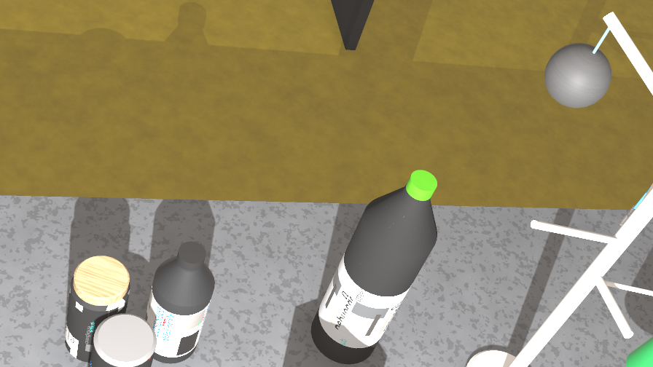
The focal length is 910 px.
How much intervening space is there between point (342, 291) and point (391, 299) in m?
0.061

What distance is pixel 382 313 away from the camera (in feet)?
3.550

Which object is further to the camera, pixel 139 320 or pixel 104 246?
pixel 104 246

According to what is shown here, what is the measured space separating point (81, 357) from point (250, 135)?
1.599 meters

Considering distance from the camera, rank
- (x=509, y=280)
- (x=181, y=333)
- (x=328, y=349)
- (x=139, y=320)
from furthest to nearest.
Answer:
(x=509, y=280) → (x=328, y=349) → (x=181, y=333) → (x=139, y=320)

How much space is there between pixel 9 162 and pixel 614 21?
71.38 inches

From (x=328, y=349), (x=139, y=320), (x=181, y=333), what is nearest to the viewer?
(x=139, y=320)

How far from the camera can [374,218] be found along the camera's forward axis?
1003 mm

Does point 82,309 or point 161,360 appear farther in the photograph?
point 161,360

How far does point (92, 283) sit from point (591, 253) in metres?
0.790

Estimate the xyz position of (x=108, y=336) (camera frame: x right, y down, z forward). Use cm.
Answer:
(-23.0, 16.2, 96.2)

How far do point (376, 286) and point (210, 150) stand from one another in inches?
61.49

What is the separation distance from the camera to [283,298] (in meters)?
1.204

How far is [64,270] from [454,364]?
519 millimetres

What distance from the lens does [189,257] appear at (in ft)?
3.234

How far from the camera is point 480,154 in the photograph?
111.40 inches

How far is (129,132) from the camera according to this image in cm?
250.2

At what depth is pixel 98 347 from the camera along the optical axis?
0.953 m

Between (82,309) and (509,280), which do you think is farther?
(509,280)

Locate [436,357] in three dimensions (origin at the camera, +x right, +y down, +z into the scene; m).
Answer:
(0.145, 0.230, 1.208)

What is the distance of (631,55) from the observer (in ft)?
2.880

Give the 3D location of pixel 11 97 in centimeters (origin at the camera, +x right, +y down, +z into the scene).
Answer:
(-85.4, -23.2, 247.2)

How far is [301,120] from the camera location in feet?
8.911
